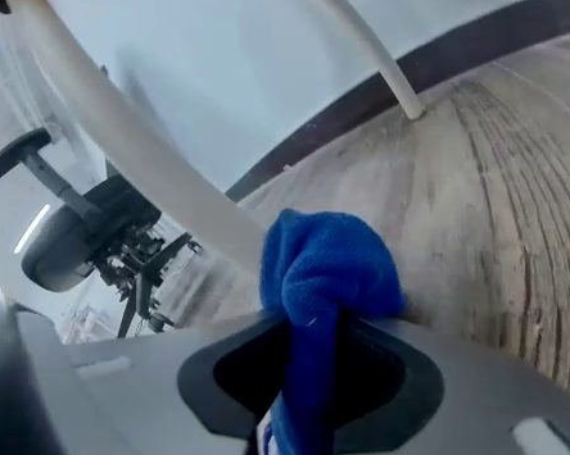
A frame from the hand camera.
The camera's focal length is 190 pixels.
Operator: Is the separation between the blue cloth and the camera under 50 millimeters? True or false?
Robot: false
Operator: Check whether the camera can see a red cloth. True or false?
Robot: false
